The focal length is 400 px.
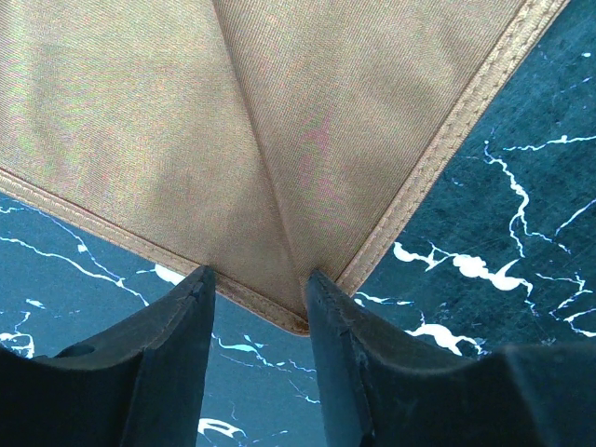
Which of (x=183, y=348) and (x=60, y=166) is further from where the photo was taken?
(x=60, y=166)

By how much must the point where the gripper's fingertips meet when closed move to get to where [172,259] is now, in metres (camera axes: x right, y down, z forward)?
(-0.032, -0.006, -0.002)

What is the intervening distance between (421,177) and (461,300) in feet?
0.191

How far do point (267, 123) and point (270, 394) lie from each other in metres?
0.125

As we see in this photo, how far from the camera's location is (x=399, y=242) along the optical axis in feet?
0.492

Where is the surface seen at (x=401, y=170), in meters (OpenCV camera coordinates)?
(0.033, -0.017, 0.134)

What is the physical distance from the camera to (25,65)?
115 millimetres

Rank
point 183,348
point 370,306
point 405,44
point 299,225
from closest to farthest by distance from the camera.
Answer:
point 183,348 < point 405,44 < point 299,225 < point 370,306

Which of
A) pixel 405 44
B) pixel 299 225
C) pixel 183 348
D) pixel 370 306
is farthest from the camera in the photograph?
pixel 370 306

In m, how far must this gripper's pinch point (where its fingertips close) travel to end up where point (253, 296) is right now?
0.010

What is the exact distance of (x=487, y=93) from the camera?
0.124m

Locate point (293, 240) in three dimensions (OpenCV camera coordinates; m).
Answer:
(-0.002, 0.006, 0.143)

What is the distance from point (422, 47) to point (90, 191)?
0.115m

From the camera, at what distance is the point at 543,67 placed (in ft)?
0.410

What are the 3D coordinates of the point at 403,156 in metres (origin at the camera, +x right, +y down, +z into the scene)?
(0.033, -0.021, 0.132)

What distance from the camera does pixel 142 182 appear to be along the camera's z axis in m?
0.133

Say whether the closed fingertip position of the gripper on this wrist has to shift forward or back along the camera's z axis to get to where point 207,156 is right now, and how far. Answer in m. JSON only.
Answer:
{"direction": "back", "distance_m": 0.019}

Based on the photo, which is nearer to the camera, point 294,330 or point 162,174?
point 162,174

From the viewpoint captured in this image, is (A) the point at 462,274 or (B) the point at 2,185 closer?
(B) the point at 2,185

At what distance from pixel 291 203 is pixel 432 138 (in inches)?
1.93

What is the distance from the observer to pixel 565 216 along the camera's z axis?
148mm

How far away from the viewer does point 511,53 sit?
0.391 ft

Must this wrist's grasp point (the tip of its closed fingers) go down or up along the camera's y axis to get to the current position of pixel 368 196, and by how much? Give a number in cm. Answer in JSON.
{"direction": "up", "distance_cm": 2.8}

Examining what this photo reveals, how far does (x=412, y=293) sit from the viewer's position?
160mm

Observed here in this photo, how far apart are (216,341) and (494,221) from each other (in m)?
0.118

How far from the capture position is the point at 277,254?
0.146 meters

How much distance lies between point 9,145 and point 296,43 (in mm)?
99
